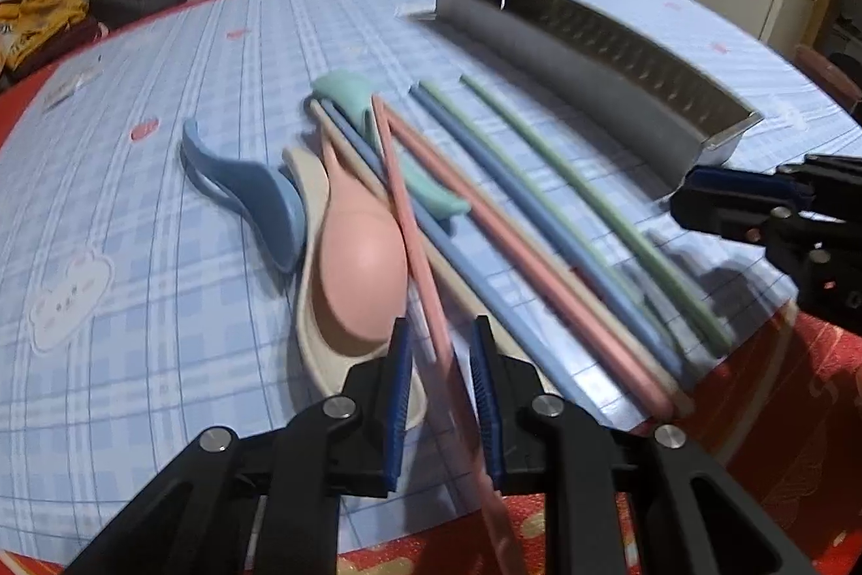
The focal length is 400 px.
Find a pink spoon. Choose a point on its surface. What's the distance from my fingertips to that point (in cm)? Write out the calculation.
Where the fingertips would meet: at (438, 337), depth ≈ 13.1 cm
Pink spoon: at (361, 239), depth ≈ 14.0 cm
Forward = object depth − fingertip depth = 14.0 − 13.1 = 0.9 cm
Right of the fingertips ≈ -2.7 cm
Down from the fingertips ≈ -3.2 cm
Straight-line distance = √(forward² + right² + down²) = √(0.9² + (-2.7)² + (-3.2)²) = 4.3 cm
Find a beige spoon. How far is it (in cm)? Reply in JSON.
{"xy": [328, 348], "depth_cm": 12.7}
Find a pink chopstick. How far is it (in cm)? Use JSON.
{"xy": [495, 513], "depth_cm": 9.8}
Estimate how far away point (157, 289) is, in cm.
14.8
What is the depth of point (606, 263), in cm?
16.4
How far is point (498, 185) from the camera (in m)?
0.197
